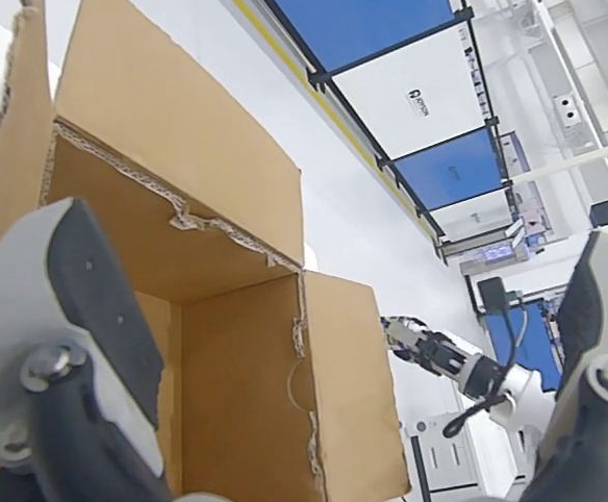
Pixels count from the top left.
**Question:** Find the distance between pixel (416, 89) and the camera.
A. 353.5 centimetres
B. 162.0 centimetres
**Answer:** A

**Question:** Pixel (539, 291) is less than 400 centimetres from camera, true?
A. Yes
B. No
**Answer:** B

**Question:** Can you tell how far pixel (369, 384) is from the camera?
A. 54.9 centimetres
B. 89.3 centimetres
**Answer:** A

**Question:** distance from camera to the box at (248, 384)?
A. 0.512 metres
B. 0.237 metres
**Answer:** A

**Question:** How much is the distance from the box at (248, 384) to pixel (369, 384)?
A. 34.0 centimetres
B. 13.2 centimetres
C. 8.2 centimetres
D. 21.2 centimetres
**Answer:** B

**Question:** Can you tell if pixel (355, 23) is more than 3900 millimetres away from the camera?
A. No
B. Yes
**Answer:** A

